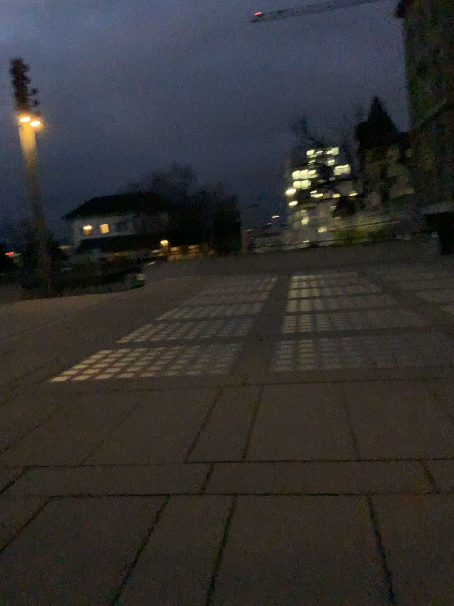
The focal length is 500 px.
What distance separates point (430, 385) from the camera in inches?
175

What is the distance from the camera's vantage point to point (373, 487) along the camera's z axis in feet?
9.28

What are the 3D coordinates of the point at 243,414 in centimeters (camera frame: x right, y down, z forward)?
(14, 97, 415)

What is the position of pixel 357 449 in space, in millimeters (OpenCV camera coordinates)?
(862, 1007, 3316)

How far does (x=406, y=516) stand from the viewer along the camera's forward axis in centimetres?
253

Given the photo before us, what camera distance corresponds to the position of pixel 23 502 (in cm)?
300

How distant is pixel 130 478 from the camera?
319 centimetres

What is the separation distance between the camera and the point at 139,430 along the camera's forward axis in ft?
13.1

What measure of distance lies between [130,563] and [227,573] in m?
0.47

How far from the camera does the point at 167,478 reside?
10.3 feet

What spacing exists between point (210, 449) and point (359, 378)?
1.92 metres

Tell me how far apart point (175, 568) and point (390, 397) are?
8.36 feet

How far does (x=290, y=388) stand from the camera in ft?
15.5

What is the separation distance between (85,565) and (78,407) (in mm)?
2455

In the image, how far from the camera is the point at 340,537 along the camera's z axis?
7.91 feet

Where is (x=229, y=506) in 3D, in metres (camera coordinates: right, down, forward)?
(0.02, 1.15, 2.76)
